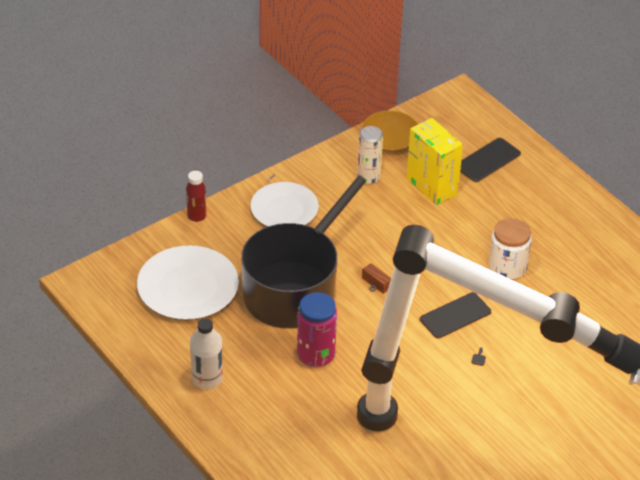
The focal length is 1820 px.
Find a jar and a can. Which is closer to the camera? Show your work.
Jar: pixel (316, 329), depth ≈ 362.2 cm
Can: pixel (370, 154), depth ≈ 402.8 cm
Compare the depths: 362.2 < 402.8
Closer: jar
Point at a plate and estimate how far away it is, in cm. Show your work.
Location: (187, 282)
Endpoints: (137, 282), (237, 282)
Size in pixels = 237 - 137 = 100 px
Physical size ≈ 21.1 cm
Distance = focal length · physical size / size in pixels = 1820 · 21.1 / 100 = 384.0 cm
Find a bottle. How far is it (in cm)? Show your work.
Location: (206, 356)
Endpoints: (190, 354), (221, 353)
Size in pixels = √((221 - 190)² + (354 - 353)²) = 31 px
Physical size ≈ 6.1 cm
Distance = focal length · physical size / size in pixels = 1820 · 6.1 / 31 = 358.1 cm
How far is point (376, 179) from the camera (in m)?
4.090
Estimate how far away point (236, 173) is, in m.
5.473
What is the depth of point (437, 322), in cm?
379.3
